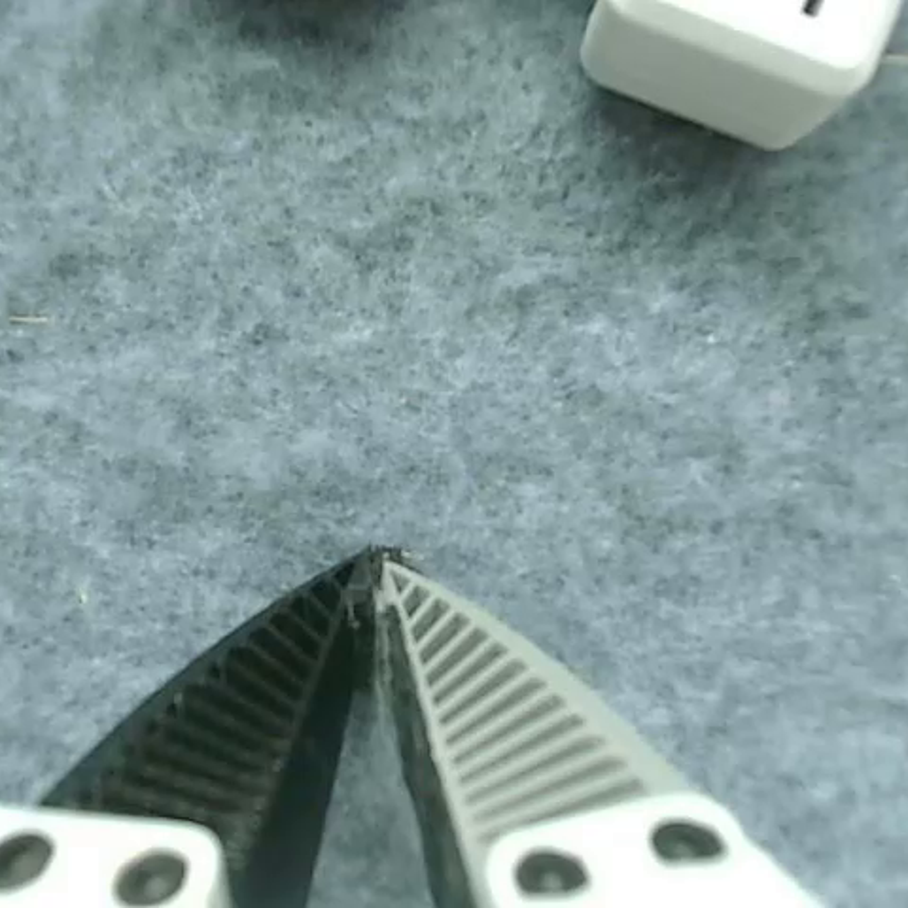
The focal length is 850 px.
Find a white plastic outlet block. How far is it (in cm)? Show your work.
Location: (736, 61)
Endpoints: (587, 75), (874, 75)
Span in pixels = 874 − 587 = 287 px
Physical span ≈ 3.2 cm
Depth = focal length × physical span ÷ span in pixels = 850 × 3.2 ÷ 287 = 9.5 cm
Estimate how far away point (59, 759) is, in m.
0.129
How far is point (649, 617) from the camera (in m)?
0.117
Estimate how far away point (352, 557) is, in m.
0.119
